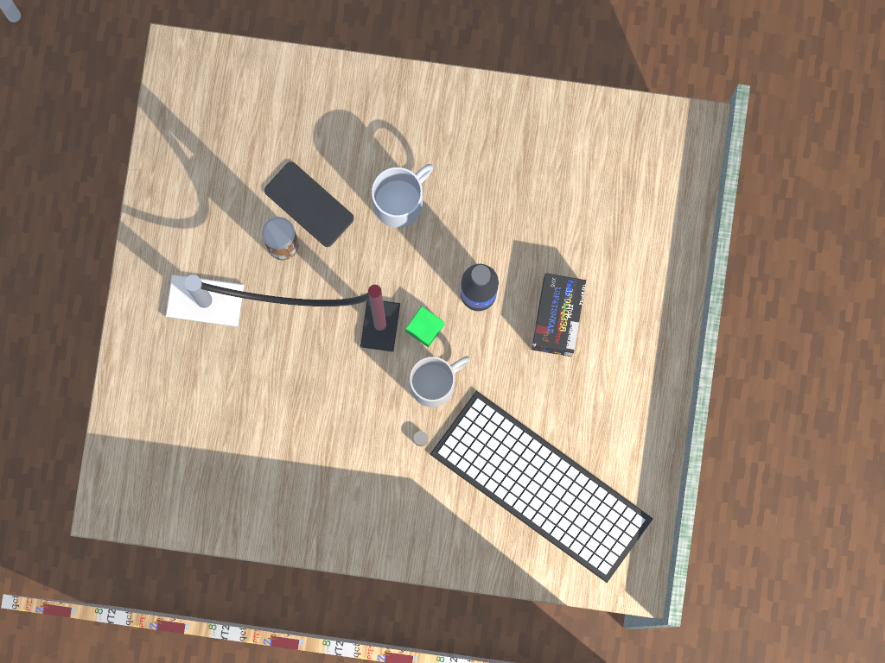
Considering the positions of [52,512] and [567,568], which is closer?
[567,568]

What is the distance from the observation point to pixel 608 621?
209.34 inches

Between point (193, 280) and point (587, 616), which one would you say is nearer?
point (193, 280)

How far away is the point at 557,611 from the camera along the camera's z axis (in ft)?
17.451

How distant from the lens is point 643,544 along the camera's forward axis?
4.432m

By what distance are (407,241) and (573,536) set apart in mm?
561

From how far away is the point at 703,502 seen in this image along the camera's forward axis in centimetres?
534.4

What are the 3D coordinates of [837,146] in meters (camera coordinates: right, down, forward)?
(0.794, -0.372, 5.427)

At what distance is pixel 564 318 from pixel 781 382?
1089mm

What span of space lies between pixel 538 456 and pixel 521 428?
2.08 inches

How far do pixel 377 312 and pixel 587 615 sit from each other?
4.333ft

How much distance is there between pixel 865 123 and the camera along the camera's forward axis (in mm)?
5433

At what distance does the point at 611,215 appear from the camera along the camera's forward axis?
14.743ft

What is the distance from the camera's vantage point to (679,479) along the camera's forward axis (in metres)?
4.444

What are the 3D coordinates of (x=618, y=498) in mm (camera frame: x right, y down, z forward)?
(288, 274, 4426)

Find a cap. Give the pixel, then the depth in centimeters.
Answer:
(420, 438), 442.4 centimeters

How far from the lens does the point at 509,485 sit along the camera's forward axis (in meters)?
4.425

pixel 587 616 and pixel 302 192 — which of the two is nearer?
pixel 302 192

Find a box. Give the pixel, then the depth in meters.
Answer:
[558,314], 4.401 meters
